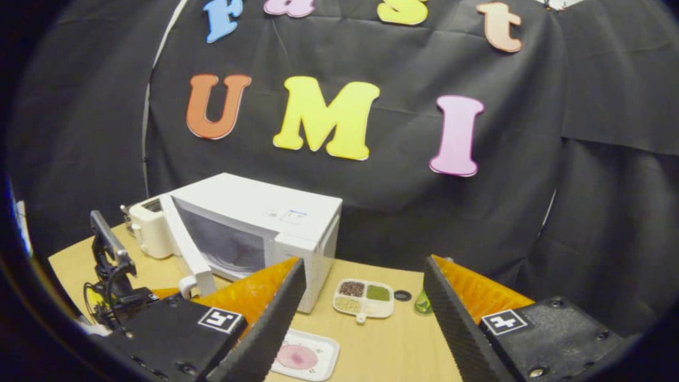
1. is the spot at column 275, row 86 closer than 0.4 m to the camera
No.
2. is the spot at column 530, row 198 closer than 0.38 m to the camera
No.
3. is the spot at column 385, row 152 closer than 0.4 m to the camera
No.
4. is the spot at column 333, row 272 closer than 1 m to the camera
Yes.
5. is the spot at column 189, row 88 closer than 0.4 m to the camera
No.
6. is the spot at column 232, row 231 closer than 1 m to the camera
Yes.
